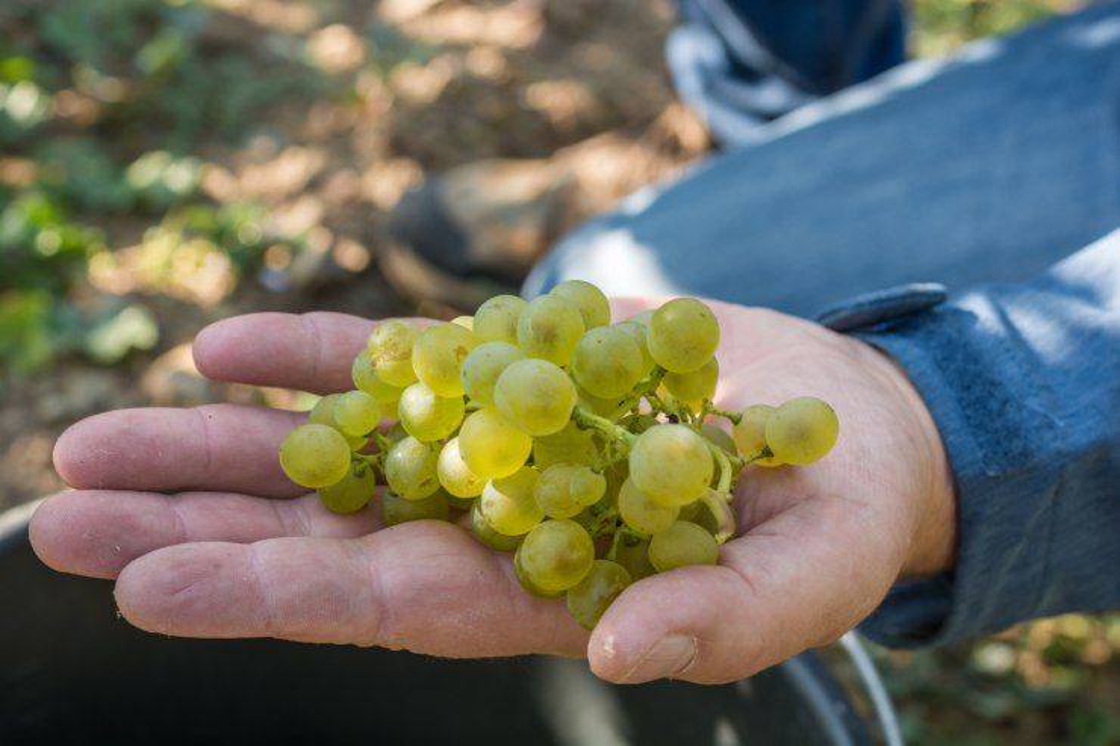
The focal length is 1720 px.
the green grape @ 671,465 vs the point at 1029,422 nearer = the green grape @ 671,465
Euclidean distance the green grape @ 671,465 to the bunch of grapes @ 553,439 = 1.4 inches
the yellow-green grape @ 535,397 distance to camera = 12.8 inches
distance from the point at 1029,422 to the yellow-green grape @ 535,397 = 5.0 inches
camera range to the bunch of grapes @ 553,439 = 13.6 inches
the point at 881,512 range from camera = 13.7 inches
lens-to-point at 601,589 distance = 13.3 inches
